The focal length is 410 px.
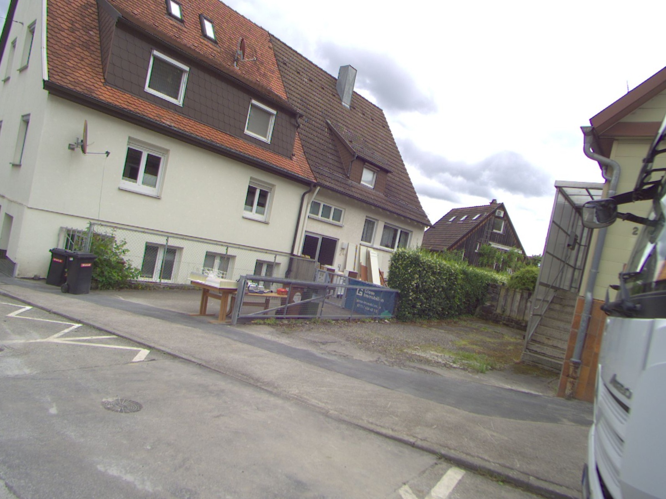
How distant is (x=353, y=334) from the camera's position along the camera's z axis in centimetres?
933

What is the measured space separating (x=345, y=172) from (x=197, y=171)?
25.8 feet

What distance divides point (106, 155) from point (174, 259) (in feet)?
12.1

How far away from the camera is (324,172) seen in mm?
17878

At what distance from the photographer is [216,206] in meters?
14.2

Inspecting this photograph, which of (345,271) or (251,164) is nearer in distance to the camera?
(251,164)

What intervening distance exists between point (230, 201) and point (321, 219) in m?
4.71

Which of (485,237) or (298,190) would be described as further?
(485,237)

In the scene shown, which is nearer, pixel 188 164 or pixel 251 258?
pixel 188 164

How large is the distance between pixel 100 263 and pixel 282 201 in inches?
291

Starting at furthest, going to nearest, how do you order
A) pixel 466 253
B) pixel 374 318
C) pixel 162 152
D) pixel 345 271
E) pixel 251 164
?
pixel 466 253
pixel 345 271
pixel 251 164
pixel 162 152
pixel 374 318

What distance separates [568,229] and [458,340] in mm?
4022

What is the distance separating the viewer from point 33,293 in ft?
29.4

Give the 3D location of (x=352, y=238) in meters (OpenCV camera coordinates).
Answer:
(0.95, -0.51, 19.74)

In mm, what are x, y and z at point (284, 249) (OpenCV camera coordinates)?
(-1970, 0, 16693)

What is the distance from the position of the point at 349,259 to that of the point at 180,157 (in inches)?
360

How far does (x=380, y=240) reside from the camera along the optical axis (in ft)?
70.0

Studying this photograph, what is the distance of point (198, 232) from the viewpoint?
13909 mm

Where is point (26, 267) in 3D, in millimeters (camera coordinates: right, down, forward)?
(-7879, 449, 10777)

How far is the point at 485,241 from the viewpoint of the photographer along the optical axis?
37.0 m

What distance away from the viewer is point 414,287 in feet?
42.3

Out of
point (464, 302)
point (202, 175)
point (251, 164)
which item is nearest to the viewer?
point (202, 175)

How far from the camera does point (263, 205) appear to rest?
62.3ft
